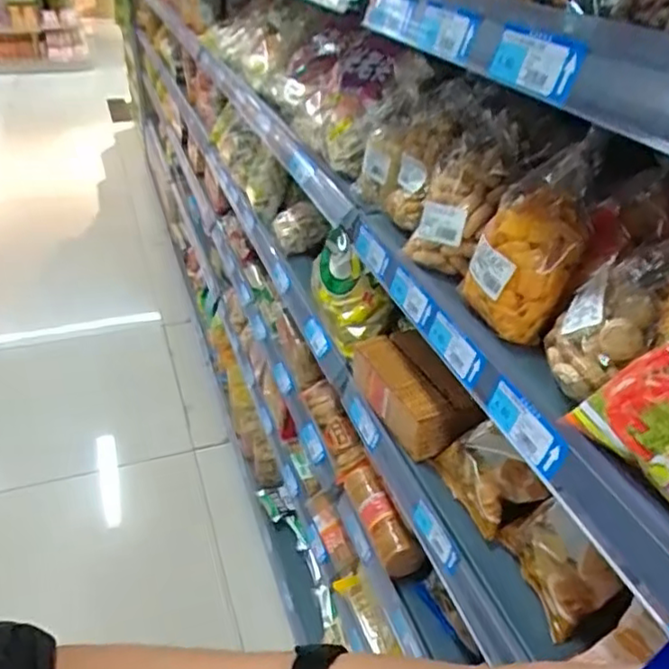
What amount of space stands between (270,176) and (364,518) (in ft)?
2.60

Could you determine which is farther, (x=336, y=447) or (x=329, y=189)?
(x=336, y=447)

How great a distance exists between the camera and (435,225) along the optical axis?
69.0 cm

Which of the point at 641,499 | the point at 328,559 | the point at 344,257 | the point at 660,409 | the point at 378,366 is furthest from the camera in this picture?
the point at 328,559

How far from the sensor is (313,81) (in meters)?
1.15

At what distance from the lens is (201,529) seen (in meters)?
2.13

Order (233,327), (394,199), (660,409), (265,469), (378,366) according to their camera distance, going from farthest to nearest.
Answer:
(233,327) → (265,469) → (378,366) → (394,199) → (660,409)

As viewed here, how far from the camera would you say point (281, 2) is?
1.29 m

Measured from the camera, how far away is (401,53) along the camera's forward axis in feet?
2.39

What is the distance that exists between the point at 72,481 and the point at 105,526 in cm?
19.0

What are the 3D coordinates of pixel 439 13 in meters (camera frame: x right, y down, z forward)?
(0.097, -0.297, 0.591)

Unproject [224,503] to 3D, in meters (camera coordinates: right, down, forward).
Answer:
(-0.363, 0.555, 2.099)

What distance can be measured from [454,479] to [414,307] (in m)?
0.24

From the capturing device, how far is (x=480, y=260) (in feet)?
2.02

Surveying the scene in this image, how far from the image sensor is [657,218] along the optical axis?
59.9 cm

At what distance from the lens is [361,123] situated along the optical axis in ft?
3.02

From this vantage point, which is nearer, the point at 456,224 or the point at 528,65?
the point at 528,65

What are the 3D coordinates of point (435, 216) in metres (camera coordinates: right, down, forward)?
(0.109, -0.128, 0.694)

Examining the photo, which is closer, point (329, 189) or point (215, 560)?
point (329, 189)

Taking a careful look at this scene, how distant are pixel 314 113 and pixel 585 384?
2.474 ft

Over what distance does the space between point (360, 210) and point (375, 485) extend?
1.541 feet

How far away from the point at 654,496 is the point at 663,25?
1.134 feet

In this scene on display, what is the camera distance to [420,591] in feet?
3.15
